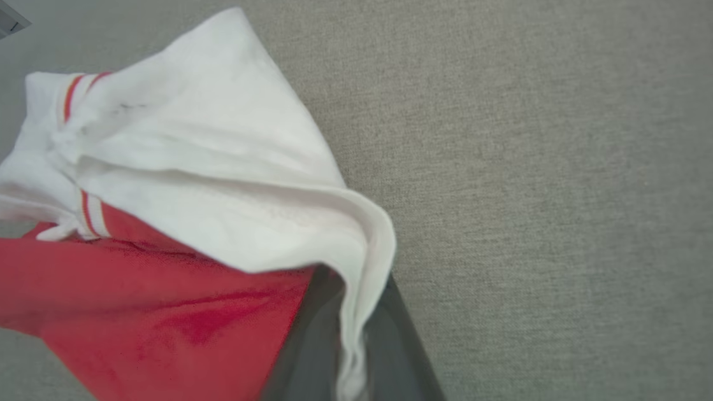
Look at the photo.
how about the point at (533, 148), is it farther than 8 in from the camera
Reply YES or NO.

NO

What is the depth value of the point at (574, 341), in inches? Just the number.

4.7

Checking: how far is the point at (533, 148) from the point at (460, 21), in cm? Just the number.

8.9

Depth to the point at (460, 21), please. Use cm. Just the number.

18.3

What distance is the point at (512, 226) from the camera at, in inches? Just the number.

5.4

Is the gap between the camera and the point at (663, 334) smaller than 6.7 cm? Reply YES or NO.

NO

